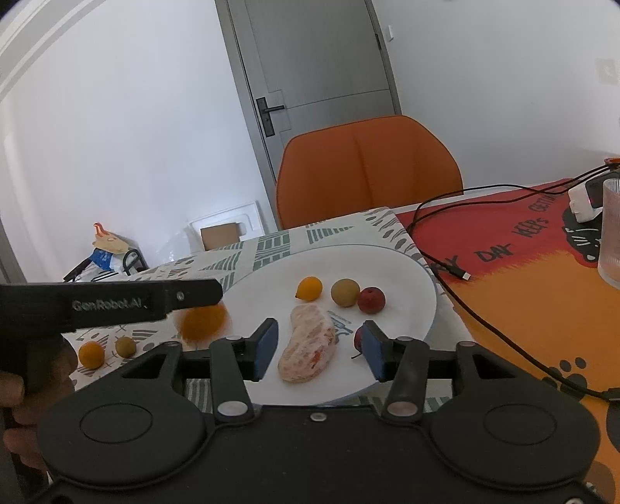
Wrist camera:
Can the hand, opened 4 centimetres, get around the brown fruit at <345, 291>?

yes

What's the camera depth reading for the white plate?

Maybe 30.1 centimetres.

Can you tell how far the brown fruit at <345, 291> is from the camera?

Roughly 26.9 centimetres from the viewpoint.

